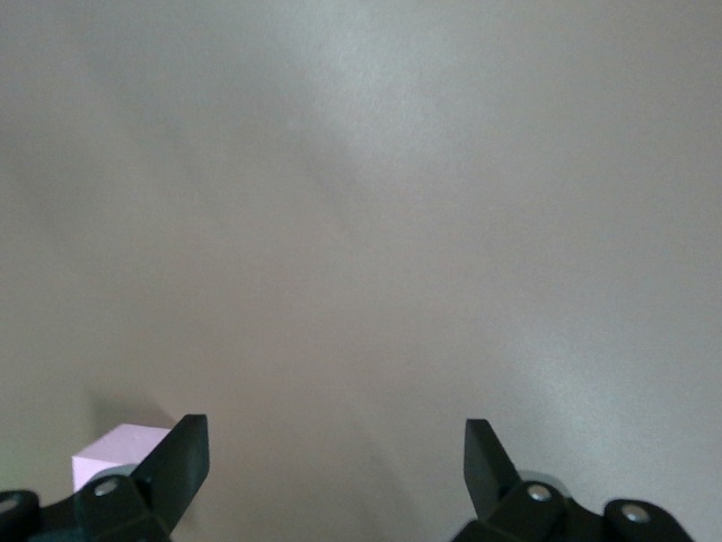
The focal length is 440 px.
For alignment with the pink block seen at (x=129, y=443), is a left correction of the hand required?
Yep.
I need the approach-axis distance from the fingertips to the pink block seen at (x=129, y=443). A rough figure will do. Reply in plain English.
Looking down the gripper's axis, the fingertips are behind the pink block seen at (x=129, y=443) by 0.19 m.
